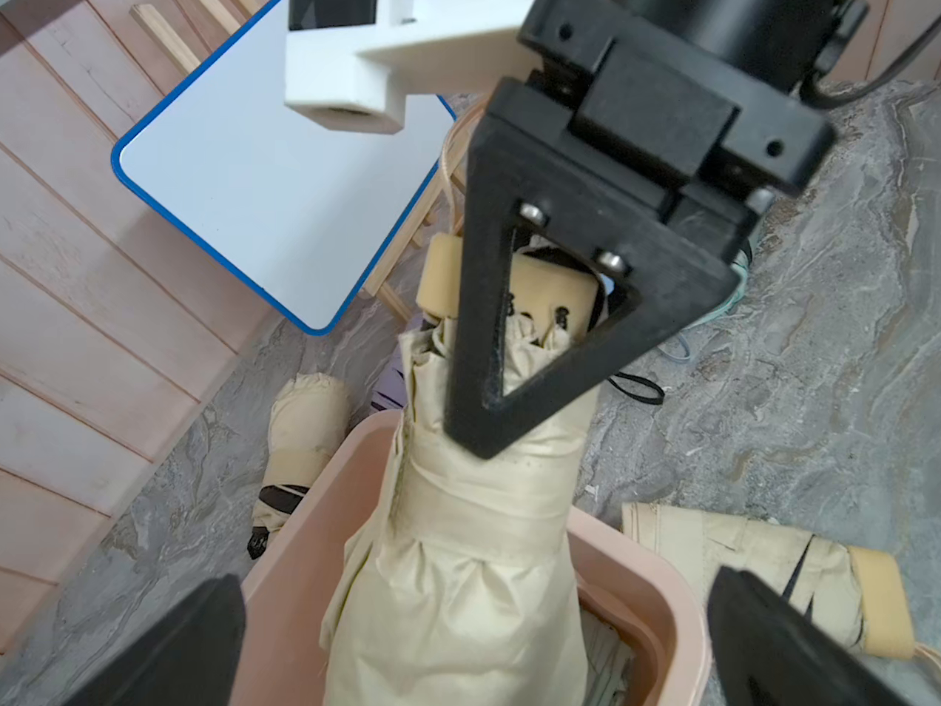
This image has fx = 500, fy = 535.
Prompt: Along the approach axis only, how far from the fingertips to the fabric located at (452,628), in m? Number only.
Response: 0.018

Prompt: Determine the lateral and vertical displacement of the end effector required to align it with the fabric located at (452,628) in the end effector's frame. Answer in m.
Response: 0.006 to the left, 0.039 down

